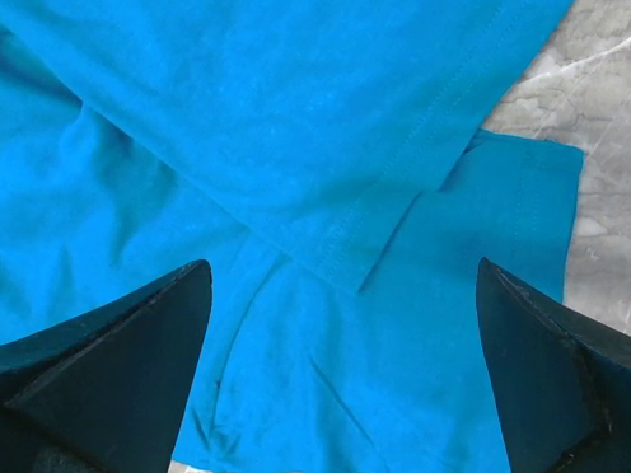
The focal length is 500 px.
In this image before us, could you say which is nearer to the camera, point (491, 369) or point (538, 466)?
point (538, 466)

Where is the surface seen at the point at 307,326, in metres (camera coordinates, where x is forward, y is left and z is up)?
(0.238, 0.003, -0.042)

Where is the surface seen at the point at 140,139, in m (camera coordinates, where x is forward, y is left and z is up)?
(0.223, 0.076, 0.043)

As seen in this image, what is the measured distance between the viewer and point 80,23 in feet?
0.72

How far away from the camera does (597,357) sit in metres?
0.07

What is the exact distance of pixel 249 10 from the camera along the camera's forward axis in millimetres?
199

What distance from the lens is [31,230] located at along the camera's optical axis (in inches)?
10.17

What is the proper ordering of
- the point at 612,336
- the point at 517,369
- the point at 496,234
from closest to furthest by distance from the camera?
the point at 612,336
the point at 517,369
the point at 496,234

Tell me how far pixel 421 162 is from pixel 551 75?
0.06 metres

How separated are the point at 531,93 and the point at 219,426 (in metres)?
0.22

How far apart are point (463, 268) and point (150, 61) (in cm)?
16.0

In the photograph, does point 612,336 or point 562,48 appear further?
point 562,48

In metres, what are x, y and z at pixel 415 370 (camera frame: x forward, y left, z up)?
(0.231, -0.046, -0.062)

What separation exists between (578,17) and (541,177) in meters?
0.06

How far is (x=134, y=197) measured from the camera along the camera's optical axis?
23.8cm

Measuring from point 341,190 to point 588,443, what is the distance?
0.15m

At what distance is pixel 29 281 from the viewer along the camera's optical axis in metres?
0.27

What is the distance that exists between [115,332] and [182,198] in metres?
0.14

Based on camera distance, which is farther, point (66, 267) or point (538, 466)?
point (66, 267)

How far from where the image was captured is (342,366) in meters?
0.24

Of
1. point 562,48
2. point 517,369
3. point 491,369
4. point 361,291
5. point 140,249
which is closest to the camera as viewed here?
point 517,369

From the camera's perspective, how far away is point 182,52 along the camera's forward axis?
211mm

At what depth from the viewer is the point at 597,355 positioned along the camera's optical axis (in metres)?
0.08
